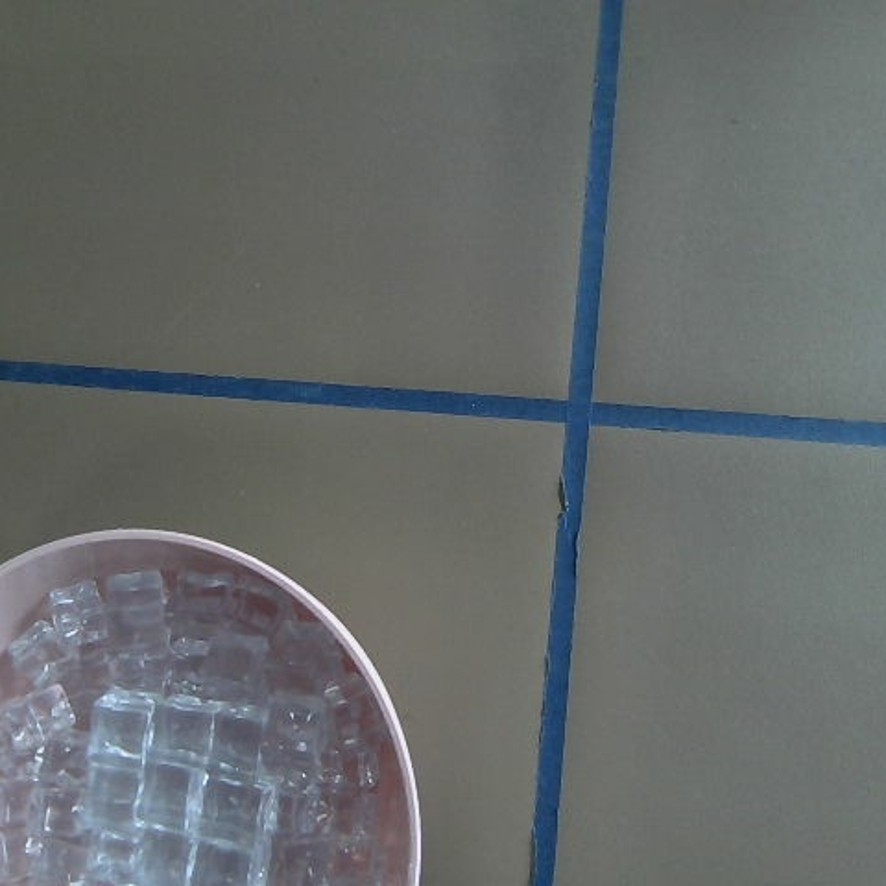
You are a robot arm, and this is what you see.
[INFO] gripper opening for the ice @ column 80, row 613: 0.021 m
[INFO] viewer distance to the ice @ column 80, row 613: 0.342 m
